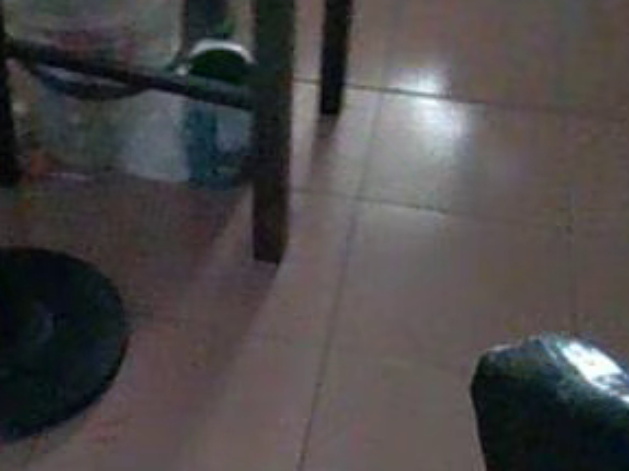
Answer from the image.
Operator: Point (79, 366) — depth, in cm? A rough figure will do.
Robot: around 92 cm
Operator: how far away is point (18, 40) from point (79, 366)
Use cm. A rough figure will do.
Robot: around 39 cm
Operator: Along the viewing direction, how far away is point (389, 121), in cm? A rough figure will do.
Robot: around 132 cm
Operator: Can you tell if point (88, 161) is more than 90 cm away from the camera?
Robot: yes
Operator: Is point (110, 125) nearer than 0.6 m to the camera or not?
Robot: no
